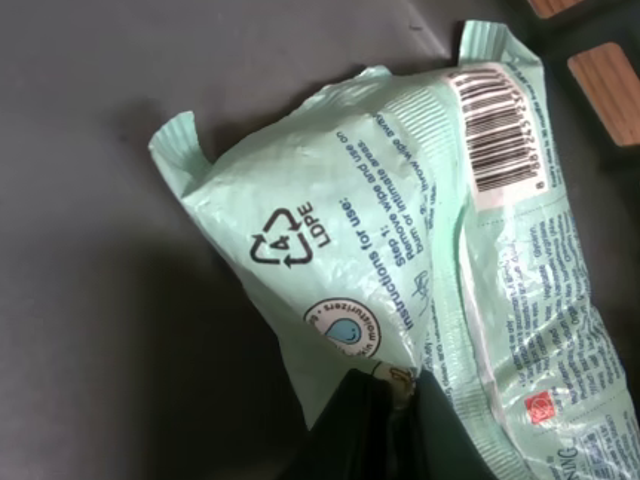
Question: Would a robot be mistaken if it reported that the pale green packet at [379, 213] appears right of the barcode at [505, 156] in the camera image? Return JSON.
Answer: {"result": "yes"}

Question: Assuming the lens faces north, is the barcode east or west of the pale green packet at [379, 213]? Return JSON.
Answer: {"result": "east"}

